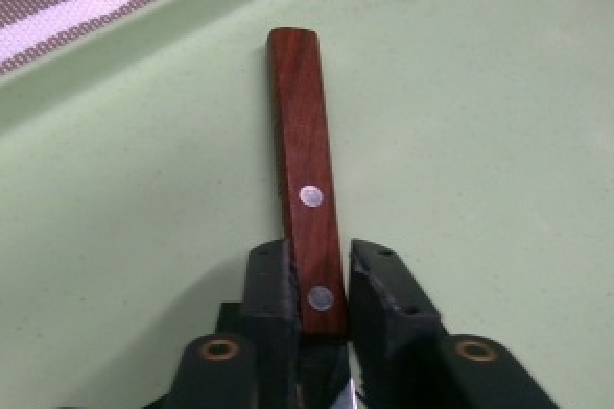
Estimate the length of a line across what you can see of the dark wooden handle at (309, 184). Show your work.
Physical size ≈ 1.2 cm
Edges: (281, 187), (331, 182)
Apparent size = √((331 − 281)² + (187 − 182)²) = 50 px
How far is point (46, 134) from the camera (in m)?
0.125
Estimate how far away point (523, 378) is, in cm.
6.3
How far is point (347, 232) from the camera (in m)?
0.124
